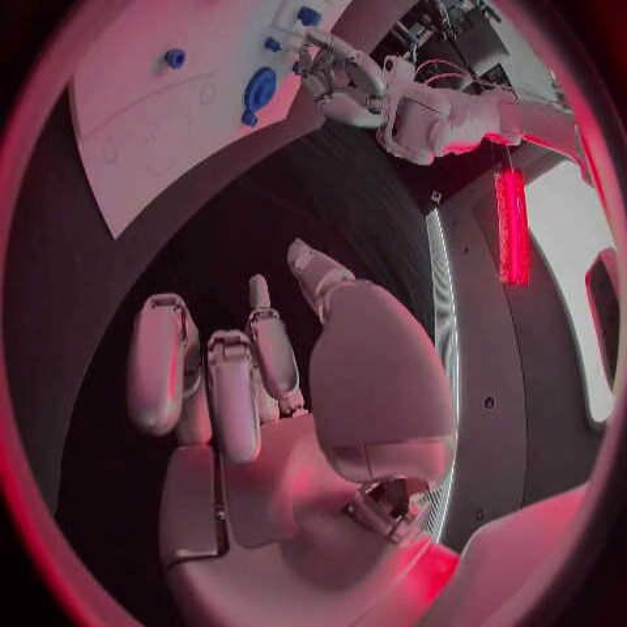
| the point at <197, 190> distance from lens | 24.1 centimetres |
| the point at <162, 188> to the point at <197, 190> straight line | 9.7 centimetres |
| the point at <230, 175> depth (from camera) | 30.9 centimetres |
| the point at <201, 143> to the point at <203, 167> straight line | 5.6 centimetres |
| the point at <203, 167> camera distance | 21.6 centimetres |
| the point at <158, 231> depth | 20.2 centimetres |
| the point at <162, 188>-the point at <247, 128> closer to camera | the point at <162, 188> |
| the point at <201, 143> depth from viewpoint | 16.7 centimetres |
